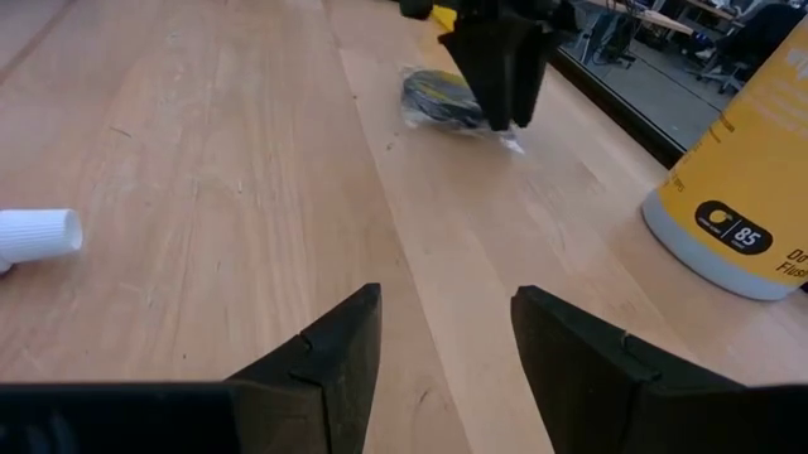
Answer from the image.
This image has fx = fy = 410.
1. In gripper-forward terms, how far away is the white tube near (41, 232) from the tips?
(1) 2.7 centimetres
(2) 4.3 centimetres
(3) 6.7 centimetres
1
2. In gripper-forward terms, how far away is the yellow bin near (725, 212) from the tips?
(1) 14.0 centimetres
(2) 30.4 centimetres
1
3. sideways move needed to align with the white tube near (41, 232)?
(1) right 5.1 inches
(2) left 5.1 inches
2
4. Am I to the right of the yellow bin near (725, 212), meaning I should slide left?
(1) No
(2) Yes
1
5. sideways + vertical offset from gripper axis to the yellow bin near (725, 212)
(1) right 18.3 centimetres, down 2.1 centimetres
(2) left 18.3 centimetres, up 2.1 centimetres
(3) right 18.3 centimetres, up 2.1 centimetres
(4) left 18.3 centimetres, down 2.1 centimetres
1
